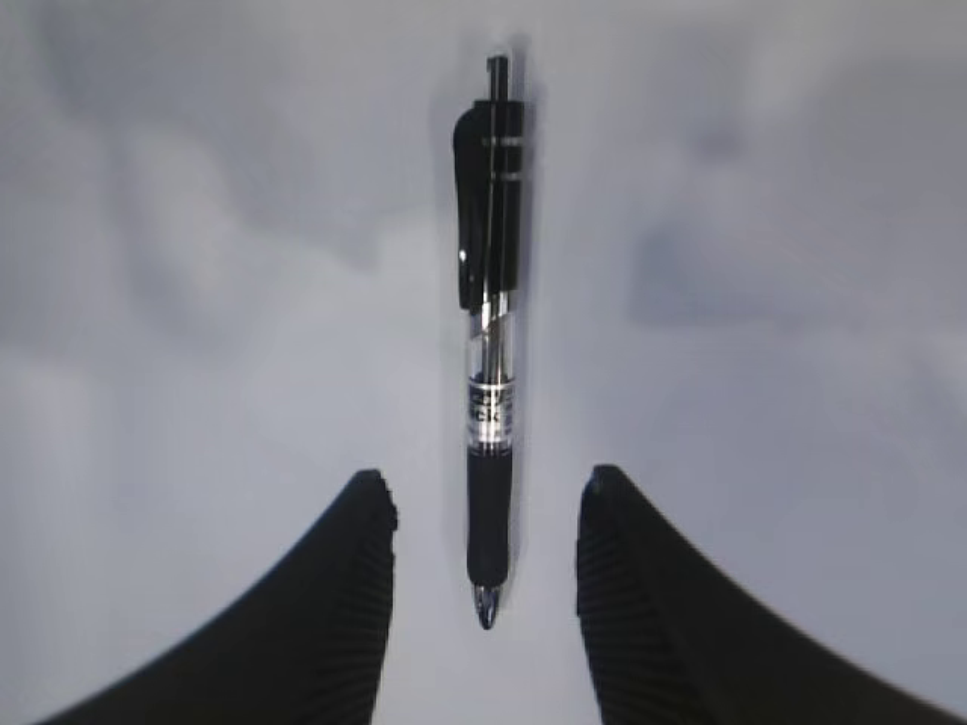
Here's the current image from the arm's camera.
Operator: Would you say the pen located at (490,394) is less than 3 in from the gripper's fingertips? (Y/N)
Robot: Y.
